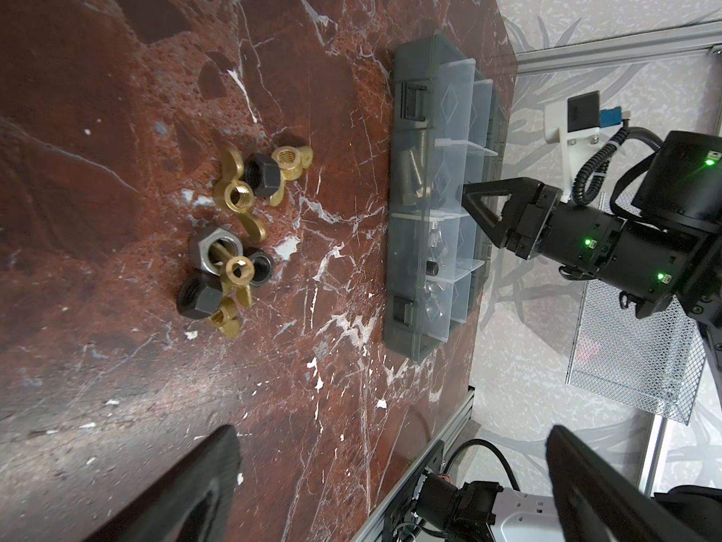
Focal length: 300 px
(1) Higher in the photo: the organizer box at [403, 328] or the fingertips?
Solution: The organizer box at [403, 328].
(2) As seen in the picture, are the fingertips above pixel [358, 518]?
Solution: Yes.
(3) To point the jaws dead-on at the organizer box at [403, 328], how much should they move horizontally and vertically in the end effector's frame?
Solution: Right 1.0 cm and down 11.3 cm.
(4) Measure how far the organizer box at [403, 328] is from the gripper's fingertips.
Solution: Approximately 23.4 cm.
